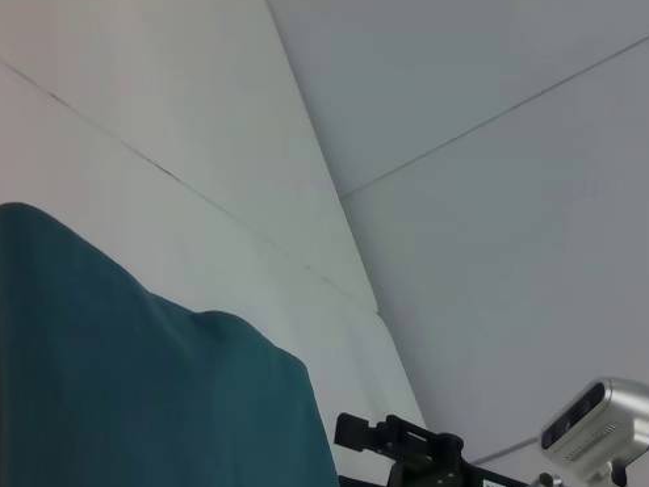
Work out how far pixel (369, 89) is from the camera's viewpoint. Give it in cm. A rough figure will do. Around 110 cm.
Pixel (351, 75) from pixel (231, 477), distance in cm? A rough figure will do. Around 79 cm.
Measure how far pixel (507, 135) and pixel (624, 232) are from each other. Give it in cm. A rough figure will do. Around 19 cm, point to point.
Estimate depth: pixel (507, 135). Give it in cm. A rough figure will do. Around 101 cm.
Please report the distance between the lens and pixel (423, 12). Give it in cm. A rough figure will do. About 110 cm from the camera.
